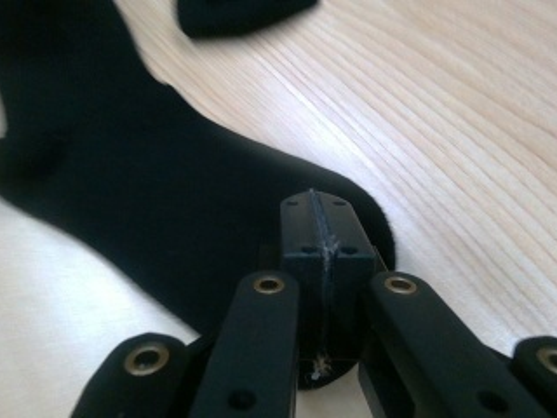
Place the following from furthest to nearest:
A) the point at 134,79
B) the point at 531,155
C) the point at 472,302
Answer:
1. the point at 134,79
2. the point at 531,155
3. the point at 472,302

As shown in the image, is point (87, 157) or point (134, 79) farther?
point (134, 79)

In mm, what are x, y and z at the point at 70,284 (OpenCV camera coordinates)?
(-81, 29, 145)

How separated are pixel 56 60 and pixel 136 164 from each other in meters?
0.08

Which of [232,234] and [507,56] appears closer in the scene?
[232,234]

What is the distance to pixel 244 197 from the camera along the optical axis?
15.1 centimetres

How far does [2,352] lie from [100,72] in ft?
0.44

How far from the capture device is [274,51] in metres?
0.19

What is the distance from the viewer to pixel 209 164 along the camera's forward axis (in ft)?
0.53

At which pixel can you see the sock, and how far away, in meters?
(122, 175), 0.163 meters

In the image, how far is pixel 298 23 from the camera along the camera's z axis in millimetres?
203

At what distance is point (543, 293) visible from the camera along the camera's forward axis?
13.9cm

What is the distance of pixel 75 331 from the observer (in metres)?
0.14

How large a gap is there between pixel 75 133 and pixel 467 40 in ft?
0.65

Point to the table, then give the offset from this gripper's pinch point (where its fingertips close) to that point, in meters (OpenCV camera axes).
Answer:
(241, 75), offset (-0.026, -0.073, 0.076)

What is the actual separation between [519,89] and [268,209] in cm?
13.5

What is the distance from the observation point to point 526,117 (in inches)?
6.79

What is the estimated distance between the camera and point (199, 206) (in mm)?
151

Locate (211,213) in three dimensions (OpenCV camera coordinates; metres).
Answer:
(-0.026, 0.002, 0.148)
